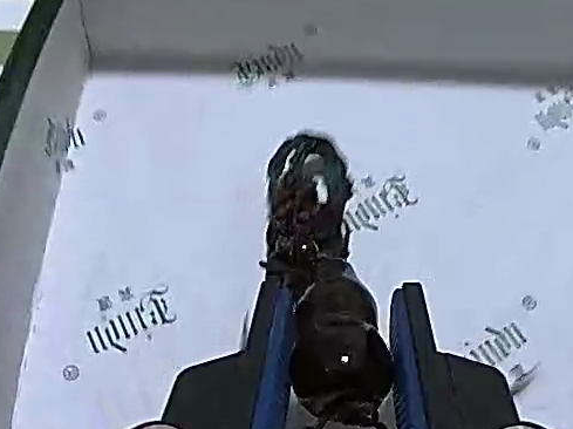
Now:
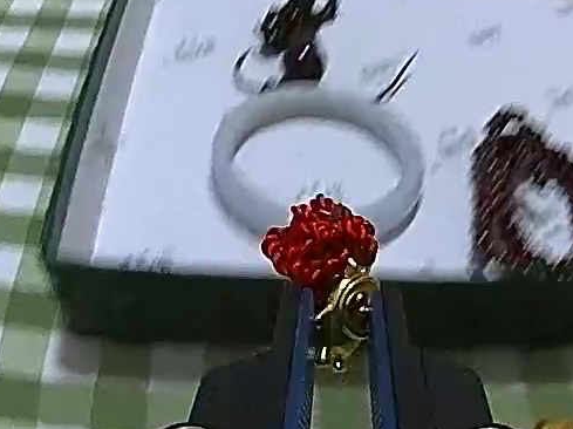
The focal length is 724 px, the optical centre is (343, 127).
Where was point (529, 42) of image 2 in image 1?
out of view
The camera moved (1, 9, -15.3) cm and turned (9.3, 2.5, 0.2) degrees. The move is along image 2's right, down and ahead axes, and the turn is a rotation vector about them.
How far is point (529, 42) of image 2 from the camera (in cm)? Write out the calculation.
Same point in image 1: out of view, so can't triangulate
Depth by eye ≈ 31.5 cm
